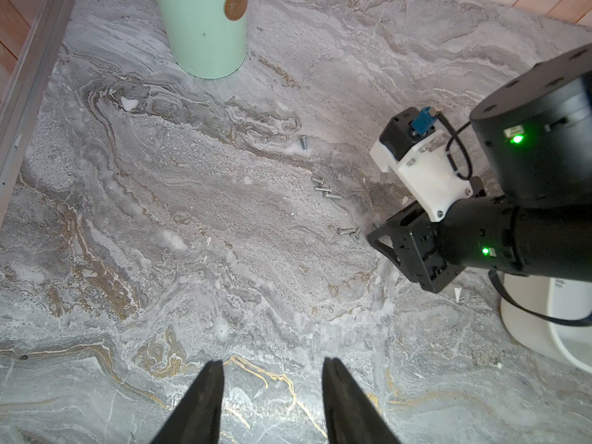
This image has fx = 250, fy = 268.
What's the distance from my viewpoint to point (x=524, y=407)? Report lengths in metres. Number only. 0.328
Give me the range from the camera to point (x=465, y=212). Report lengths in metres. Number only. 0.216
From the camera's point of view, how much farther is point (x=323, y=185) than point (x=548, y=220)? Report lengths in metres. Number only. 0.172
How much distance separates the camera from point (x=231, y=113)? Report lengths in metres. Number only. 0.330
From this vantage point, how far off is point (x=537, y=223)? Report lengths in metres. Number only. 0.167
